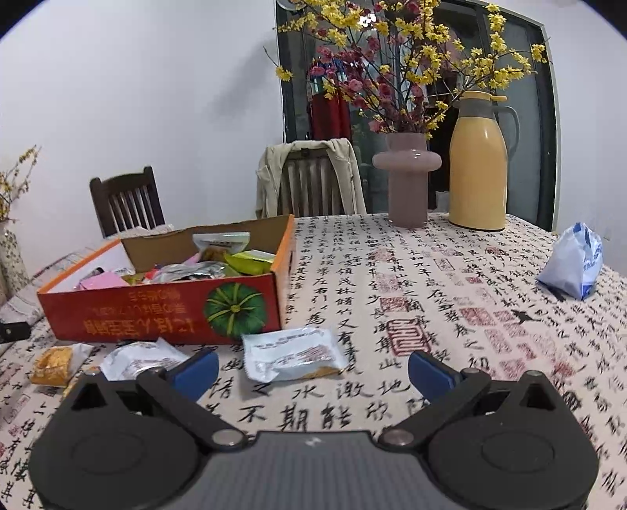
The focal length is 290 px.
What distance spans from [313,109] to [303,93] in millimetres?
589

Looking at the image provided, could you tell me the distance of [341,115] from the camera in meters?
1.33

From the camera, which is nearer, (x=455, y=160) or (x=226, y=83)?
(x=455, y=160)

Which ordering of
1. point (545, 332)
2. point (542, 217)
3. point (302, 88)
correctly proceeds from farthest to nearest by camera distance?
point (542, 217) → point (302, 88) → point (545, 332)

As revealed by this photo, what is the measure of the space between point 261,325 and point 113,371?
0.14 m

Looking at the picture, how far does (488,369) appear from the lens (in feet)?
0.65

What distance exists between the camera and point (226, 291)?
0.24 metres

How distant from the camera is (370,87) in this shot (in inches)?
18.89

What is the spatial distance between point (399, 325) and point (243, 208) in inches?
72.07

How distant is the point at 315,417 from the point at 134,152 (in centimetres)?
137.0

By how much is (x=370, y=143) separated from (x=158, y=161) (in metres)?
1.52

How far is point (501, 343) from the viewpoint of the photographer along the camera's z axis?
0.736ft

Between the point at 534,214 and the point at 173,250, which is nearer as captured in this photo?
the point at 173,250

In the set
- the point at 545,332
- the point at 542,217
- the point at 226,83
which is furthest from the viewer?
the point at 542,217

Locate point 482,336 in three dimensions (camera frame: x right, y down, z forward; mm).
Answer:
(157, 50, 237)

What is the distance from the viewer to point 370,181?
2145 mm

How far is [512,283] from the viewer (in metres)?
0.33

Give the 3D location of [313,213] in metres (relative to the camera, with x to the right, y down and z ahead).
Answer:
(-0.006, -0.349, 1.444)

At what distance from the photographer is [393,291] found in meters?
0.34

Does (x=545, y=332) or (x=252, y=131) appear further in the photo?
(x=252, y=131)

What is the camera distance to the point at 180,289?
234 mm

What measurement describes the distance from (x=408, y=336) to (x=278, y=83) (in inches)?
80.73

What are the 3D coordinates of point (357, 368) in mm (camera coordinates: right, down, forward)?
(34, 68, 225)
